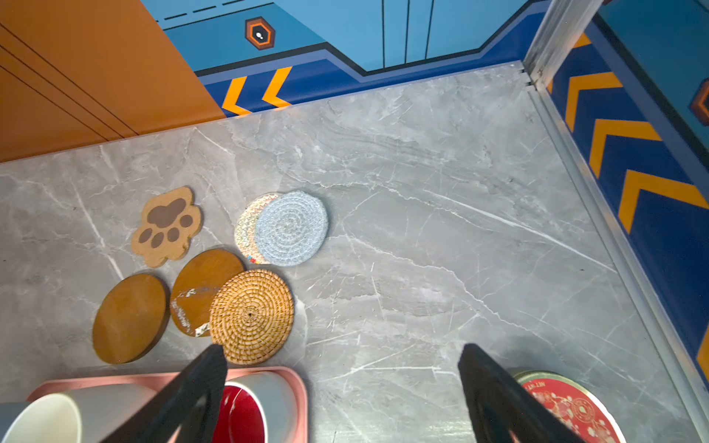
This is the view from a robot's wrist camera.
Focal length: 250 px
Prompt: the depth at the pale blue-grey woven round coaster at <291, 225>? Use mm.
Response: approximately 355 millimetres

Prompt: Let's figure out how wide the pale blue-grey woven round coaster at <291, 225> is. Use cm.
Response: approximately 10.7 centimetres

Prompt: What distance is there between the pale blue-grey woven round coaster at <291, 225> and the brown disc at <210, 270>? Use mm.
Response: approximately 129 millimetres

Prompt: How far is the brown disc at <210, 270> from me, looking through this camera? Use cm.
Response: approximately 35.2 centimetres

